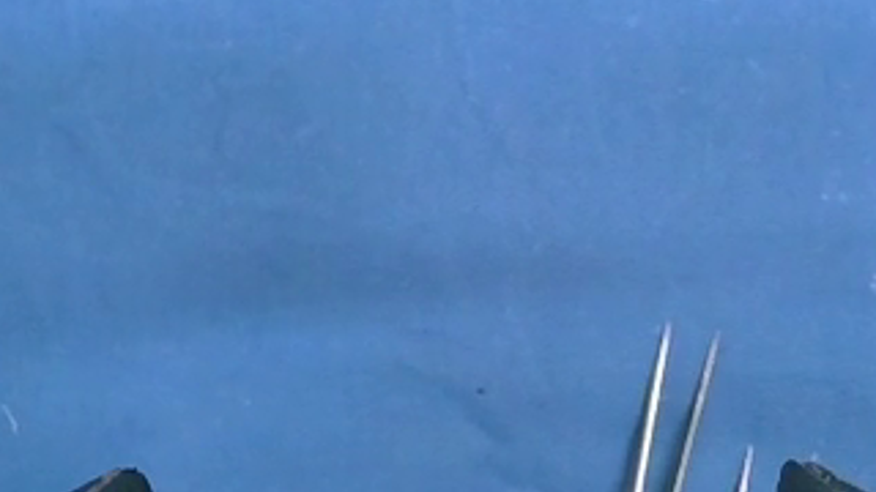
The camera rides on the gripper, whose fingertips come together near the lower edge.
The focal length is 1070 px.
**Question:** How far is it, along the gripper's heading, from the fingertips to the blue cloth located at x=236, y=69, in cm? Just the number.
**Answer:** 11

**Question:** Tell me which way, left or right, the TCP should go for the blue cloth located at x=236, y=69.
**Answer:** left

